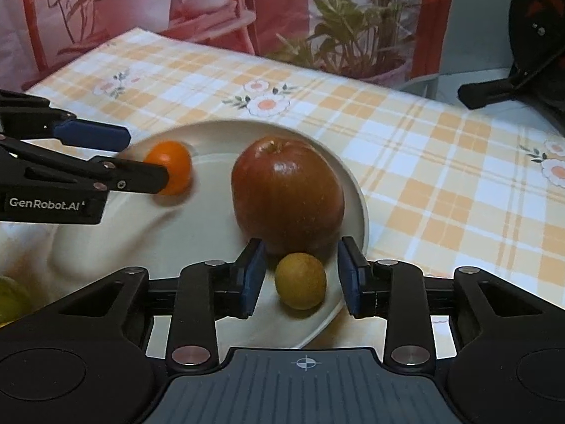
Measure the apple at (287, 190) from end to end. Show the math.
Actual size ≈ 6.1 cm
Endpoints: (283, 137), (292, 252)
Apparent size = sqrt((292 - 283)^2 + (252 - 137)^2) = 115 px
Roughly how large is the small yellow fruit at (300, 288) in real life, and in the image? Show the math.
Actual size ≈ 2.9 cm
Endpoints: (300, 252), (300, 310)
Apparent size = 310 - 252 = 58 px
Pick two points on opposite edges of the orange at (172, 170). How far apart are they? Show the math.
Actual size ≈ 3.8 cm
Endpoints: (160, 142), (182, 192)
Apparent size = sqrt((182 - 160)^2 + (192 - 142)^2) = 55 px
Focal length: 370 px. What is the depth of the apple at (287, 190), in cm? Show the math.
Depth = focal length * actual size / apparent size = 370 * 6.1 / 115 = 19.6 cm
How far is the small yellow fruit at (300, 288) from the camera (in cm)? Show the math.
Depth = focal length * actual size / apparent size = 370 * 2.9 / 58 = 18.5 cm
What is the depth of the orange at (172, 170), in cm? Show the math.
Depth = focal length * actual size / apparent size = 370 * 3.8 / 55 = 25.6 cm
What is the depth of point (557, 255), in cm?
19.4
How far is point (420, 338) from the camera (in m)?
0.06
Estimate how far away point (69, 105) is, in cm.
37.7
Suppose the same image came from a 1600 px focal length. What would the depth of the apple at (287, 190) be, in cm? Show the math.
Depth = focal length * actual size / apparent size = 1600 * 6.1 / 115 = 84.9 cm
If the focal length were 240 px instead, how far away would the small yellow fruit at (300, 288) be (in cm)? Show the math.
Depth = focal length * actual size / apparent size = 240 * 2.9 / 58 = 12.0 cm
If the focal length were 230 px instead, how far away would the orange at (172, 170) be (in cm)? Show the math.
Depth = focal length * actual size / apparent size = 230 * 3.8 / 55 = 15.9 cm
